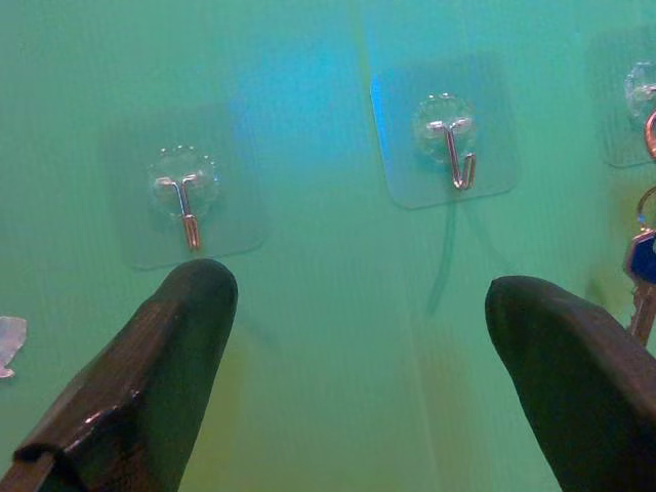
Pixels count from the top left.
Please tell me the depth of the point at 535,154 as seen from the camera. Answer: 17 cm
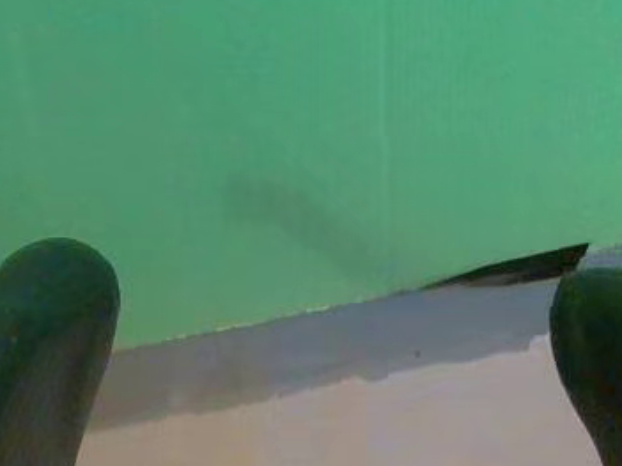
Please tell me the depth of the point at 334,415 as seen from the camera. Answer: 38 cm
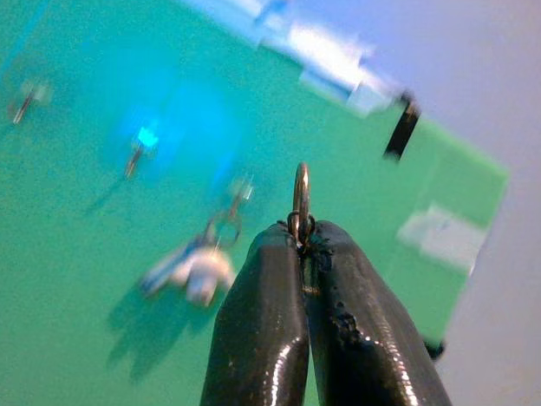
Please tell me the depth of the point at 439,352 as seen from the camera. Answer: 33 cm
